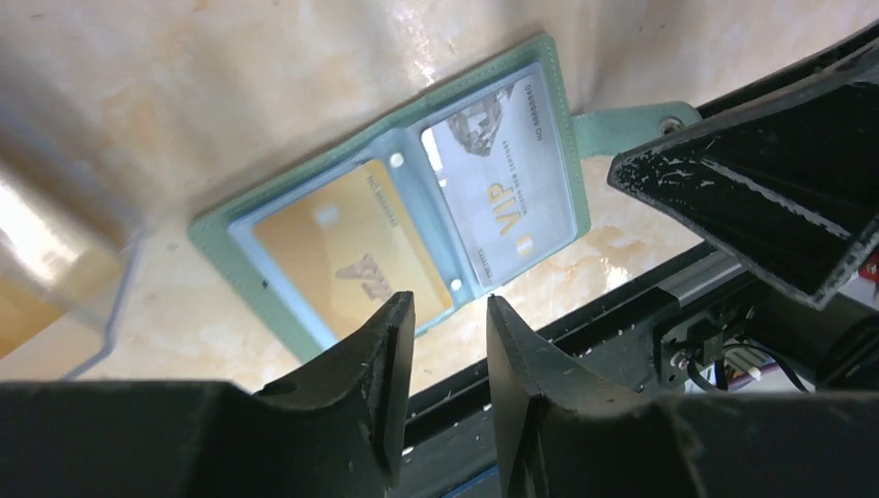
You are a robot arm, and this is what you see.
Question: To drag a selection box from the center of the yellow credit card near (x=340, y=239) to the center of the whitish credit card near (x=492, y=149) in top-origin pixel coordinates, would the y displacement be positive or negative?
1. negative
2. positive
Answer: 1

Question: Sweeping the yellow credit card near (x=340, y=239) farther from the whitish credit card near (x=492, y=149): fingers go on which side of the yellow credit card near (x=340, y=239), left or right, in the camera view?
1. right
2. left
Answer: 1

